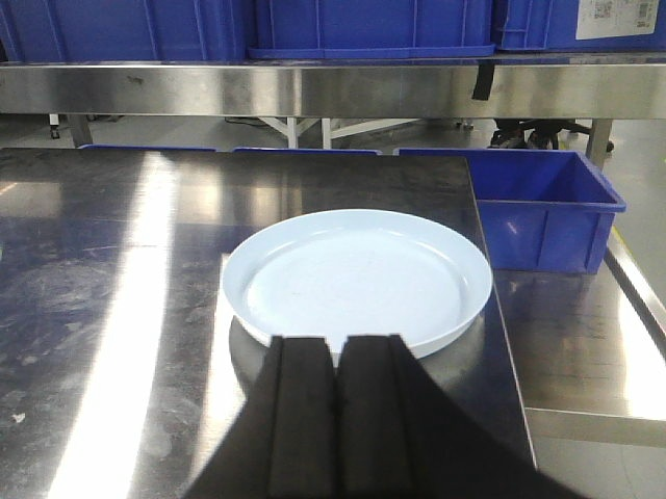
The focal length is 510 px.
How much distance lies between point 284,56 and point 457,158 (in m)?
0.31

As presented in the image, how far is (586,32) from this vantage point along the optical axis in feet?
2.29

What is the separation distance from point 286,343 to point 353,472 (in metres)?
0.04

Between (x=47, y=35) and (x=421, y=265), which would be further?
(x=47, y=35)

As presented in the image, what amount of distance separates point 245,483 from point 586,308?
114.1 centimetres

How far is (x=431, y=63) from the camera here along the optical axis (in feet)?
1.88

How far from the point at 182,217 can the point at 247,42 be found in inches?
13.90

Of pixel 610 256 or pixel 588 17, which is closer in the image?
pixel 588 17

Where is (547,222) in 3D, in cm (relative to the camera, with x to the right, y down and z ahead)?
(45.0, -2.1, 107.9)

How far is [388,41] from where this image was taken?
730 millimetres

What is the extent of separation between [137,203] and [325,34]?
384mm

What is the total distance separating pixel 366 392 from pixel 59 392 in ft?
0.86

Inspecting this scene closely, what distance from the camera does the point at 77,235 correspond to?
18.13 inches

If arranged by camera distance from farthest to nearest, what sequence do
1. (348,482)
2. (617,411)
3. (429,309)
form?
(617,411), (429,309), (348,482)

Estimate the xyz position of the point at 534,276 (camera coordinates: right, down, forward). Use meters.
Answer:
(0.448, 0.095, 1.146)

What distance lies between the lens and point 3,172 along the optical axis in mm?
609

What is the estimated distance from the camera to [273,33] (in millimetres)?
746

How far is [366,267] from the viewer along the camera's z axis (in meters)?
0.39

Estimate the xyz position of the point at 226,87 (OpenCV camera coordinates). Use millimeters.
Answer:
(-126, -173, 611)

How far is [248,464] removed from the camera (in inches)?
2.95

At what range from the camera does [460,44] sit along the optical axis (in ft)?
2.34

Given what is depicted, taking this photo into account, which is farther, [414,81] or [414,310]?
[414,81]

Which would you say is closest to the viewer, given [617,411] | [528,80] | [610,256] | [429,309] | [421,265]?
[429,309]
